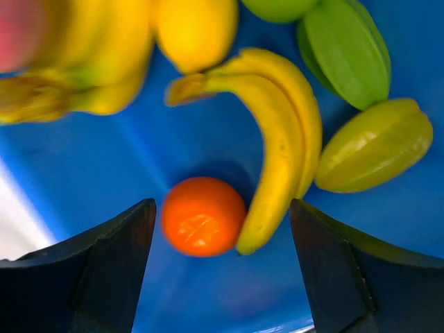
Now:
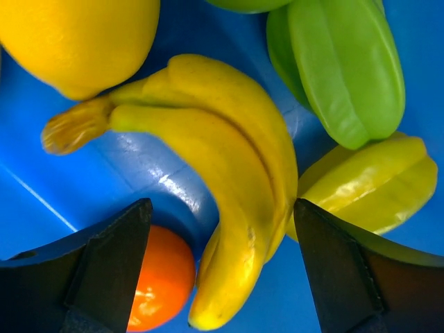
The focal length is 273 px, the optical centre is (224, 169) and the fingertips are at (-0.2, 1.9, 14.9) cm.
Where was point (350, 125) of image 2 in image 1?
[353, 85]
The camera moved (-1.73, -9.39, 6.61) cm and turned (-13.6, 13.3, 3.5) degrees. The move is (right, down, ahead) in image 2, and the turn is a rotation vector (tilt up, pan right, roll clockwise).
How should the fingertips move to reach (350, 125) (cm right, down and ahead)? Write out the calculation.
Same point in image 1: (353, 85)
Lens distortion: small
Corrected for the turn = (353, 85) rotated by (13.6, -13.3, -3.5) degrees = (284, 11)
Parallax in y = 11 - 125 = -114 px
Pixels from centre = 11 - 169 = -158 px
Depth = (focal length · move down - pixels from centre · move ahead) / parallax = (273 · (-9.39) - (-158) · 6.61) / (-114) = (-2563.47 - (-1044.38)) / (-114) = -1519.09 / (-114) = 13.3 cm
Right of the camera = (x - centre x) · depth / focal length = (350 - 224) · 13.3 / 273 = 6.1 cm
Down from the camera = (y - centre y) · depth / focal length = (125 - 169) · 13.3 / 273 = -2.1 cm
Offset = (right, down, depth) - fingertips = (6.1, -2.1, 13.3) - (-0.2, 1.9, 14.9) = (6.3, -4.0, -1.6) cm
Between the fingers? no
